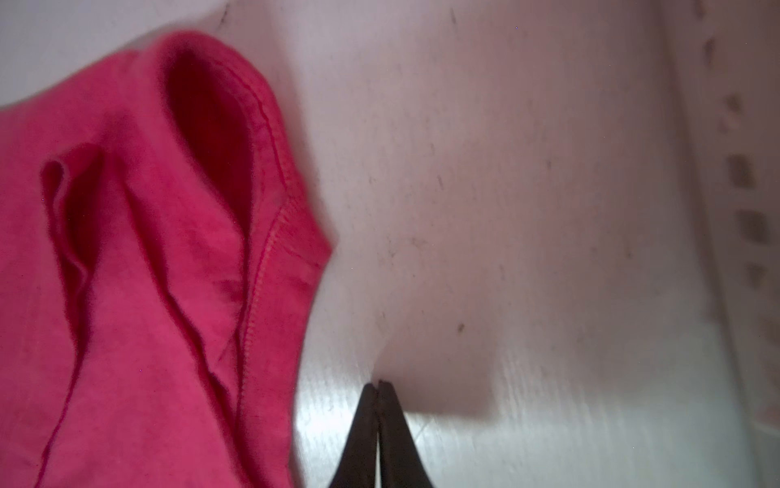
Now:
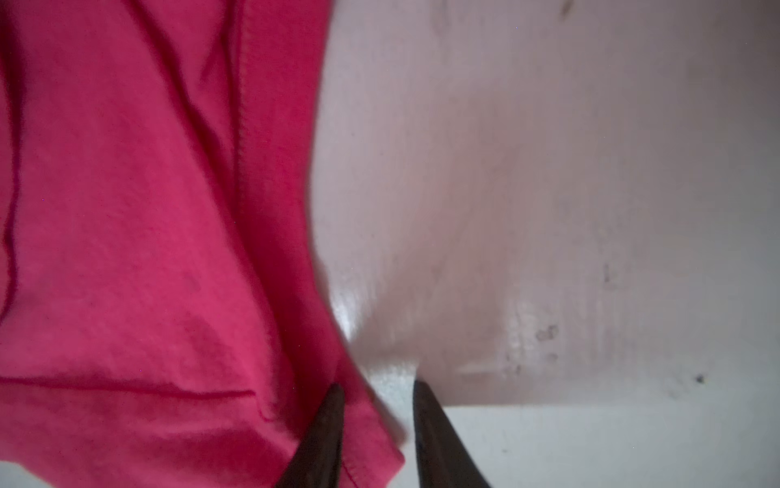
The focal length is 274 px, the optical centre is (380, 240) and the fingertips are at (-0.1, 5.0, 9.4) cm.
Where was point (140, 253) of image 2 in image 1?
[153, 465]
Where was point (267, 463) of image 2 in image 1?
out of view
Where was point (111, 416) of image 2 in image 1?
out of view
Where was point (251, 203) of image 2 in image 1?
[247, 429]
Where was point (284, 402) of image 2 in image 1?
out of view
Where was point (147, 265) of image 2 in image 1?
[157, 472]
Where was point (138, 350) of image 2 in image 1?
out of view
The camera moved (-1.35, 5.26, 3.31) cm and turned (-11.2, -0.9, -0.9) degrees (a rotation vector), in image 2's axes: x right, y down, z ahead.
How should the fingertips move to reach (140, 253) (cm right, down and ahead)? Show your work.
In image 1: (153, 465)
Lens distortion: small, but non-square pixels can throw off triangulation
Estimated depth ≈ 8.1 cm
Right of the camera = (x − centre x) × depth / focal length = (140 − 380) × 8.1 / 274 = -7.1 cm
Down from the camera = (y − centre y) × depth / focal length = (253 − 240) × 8.1 / 274 = 0.4 cm
From the fingertips = (right, down, depth) − fingertips = (-7.1, 0.4, 8.1) − (-0.1, 5.0, 9.4) = (-7.0, -4.6, -1.3) cm
Would closing now pinch that exact spot? no
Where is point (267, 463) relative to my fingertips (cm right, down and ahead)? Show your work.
In image 1: out of view, so can't triangulate
Estimated depth ≈ 9.9 cm
Right of the camera ≈ -4.1 cm
Down from the camera ≈ 7.6 cm
From the fingertips = (right, down, depth) − fingertips = (-4.1, 7.6, 9.9) − (-0.1, 5.0, 9.4) = (-4.0, 2.6, 0.5) cm
Would closing now pinch that exact spot? no
